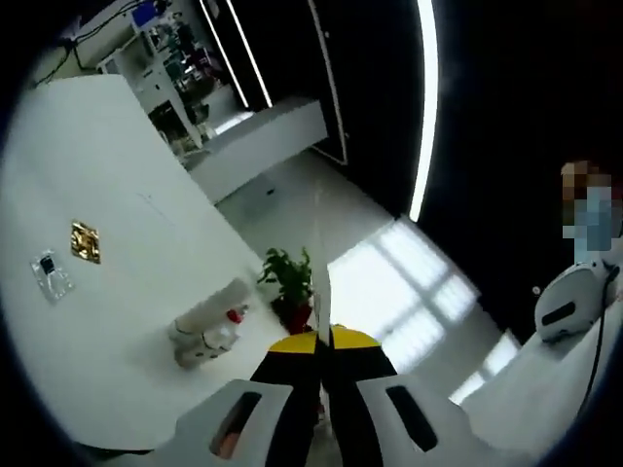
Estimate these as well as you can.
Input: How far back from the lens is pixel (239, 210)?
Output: 355.0 centimeters
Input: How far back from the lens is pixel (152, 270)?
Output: 32.9 centimeters
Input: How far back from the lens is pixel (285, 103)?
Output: 292.1 centimeters
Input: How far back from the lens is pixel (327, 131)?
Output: 330.3 centimeters
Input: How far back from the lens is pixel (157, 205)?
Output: 48.4 centimeters
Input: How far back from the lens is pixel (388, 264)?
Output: 269.8 centimeters
